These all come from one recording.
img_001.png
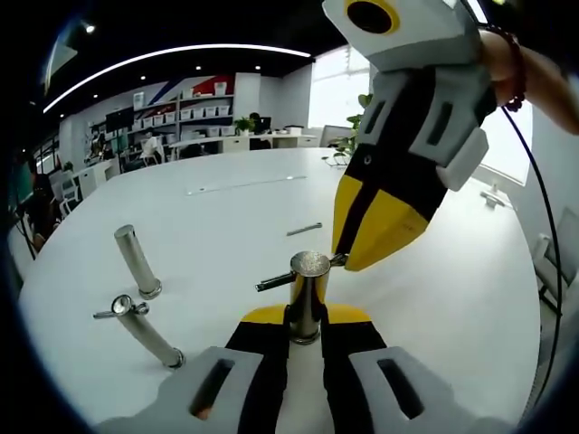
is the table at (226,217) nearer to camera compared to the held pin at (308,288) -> No
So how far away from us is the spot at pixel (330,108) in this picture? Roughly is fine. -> Approximately 11 feet
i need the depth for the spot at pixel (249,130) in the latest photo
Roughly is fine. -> Approximately 10 feet
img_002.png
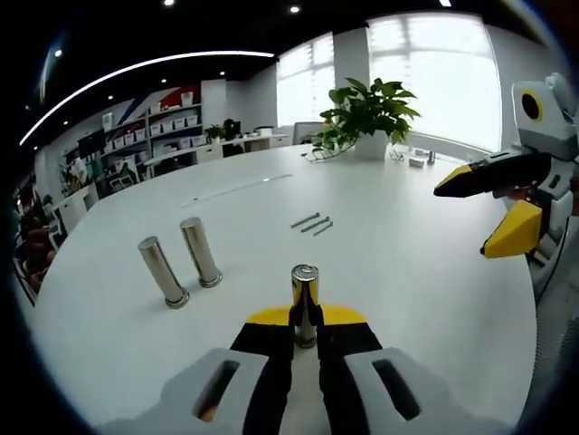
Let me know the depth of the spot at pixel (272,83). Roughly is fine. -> Approximately 12 feet
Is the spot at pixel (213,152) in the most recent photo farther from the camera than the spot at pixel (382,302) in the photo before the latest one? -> Yes
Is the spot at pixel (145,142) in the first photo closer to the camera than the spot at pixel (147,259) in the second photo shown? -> No
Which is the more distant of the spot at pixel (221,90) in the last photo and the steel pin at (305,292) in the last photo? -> The spot at pixel (221,90) in the last photo
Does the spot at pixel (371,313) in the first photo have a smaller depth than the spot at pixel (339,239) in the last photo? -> Yes
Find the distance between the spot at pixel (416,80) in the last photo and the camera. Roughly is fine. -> Approximately 5 feet
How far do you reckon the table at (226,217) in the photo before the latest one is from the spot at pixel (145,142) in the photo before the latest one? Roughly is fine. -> Approximately 15 feet
